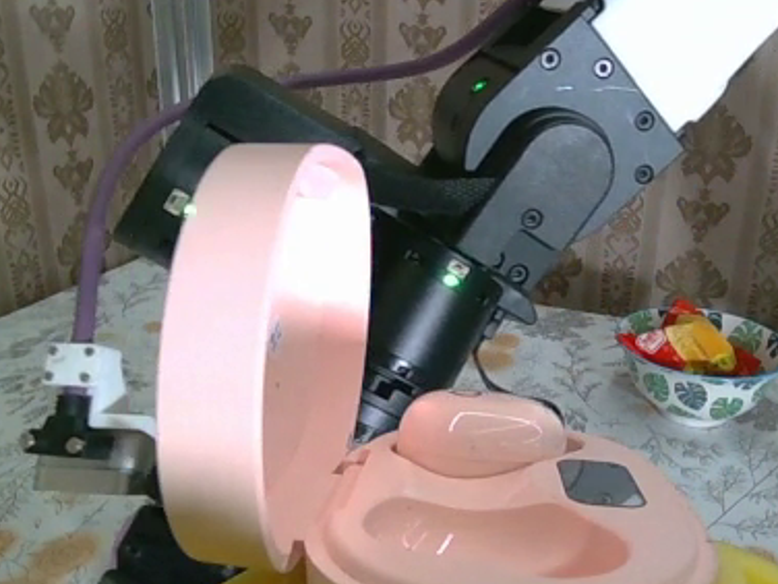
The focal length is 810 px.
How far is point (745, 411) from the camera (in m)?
0.589
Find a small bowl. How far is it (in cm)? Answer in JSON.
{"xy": [698, 402], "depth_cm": 53.3}
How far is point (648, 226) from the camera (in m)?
0.766
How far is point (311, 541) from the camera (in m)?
0.073
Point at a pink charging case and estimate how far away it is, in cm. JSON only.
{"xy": [510, 574], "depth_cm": 6.5}
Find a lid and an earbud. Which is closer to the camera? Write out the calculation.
Lid: at (267, 309), depth ≈ 5.9 cm
Earbud: at (468, 435), depth ≈ 8.9 cm
Compare the depths: 5.9 < 8.9
Answer: lid
